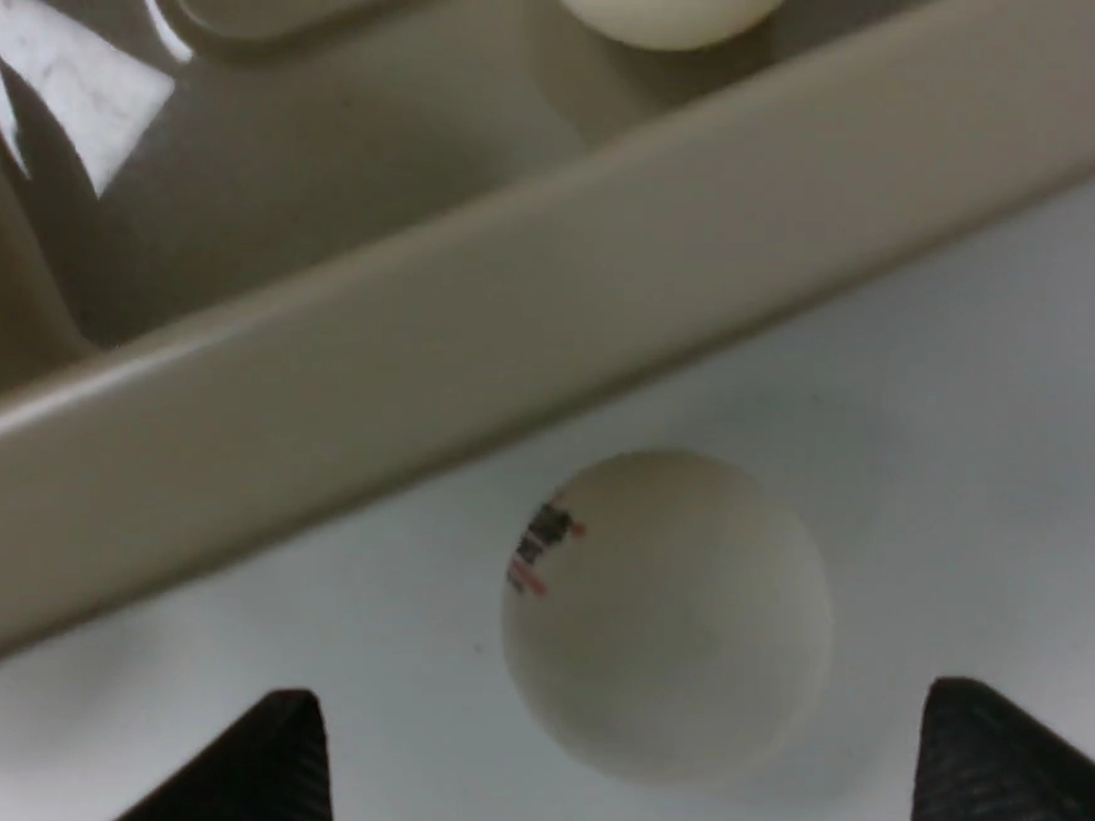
Query: How wide is the logo-marked ball, for grasping purposes in cm?
Result: 3.8
Query: Say the depth of the logo-marked ball. (in cm)
Result: 12.5
